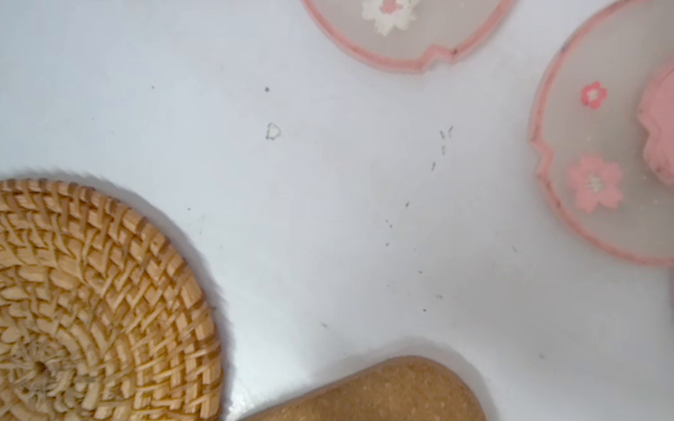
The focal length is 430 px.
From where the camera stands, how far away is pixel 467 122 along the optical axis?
0.376ft

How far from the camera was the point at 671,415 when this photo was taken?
0.327 feet

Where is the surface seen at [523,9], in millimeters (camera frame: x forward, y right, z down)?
(110, 50, -49)

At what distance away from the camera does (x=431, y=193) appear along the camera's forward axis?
0.117 meters

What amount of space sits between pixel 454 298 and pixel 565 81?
62 mm

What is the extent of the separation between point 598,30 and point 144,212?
135mm

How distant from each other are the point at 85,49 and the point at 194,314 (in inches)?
3.06

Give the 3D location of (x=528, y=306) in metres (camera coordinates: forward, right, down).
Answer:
(0.111, 0.054, 0.025)

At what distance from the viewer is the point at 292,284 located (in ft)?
0.420

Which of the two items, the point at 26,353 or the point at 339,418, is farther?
the point at 26,353

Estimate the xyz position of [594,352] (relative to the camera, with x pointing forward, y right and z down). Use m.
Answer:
(0.106, 0.072, 0.037)

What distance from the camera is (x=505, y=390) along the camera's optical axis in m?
0.113

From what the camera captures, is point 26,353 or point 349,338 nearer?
point 349,338

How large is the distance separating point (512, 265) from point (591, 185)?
0.095ft

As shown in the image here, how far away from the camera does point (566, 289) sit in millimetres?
108

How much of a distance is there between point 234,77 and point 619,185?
0.109 metres

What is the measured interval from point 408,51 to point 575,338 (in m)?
0.087

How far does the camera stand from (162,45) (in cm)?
13.7

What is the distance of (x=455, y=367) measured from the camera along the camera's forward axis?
0.116m

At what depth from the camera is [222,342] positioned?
0.440ft

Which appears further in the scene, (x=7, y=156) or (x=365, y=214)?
(x=7, y=156)
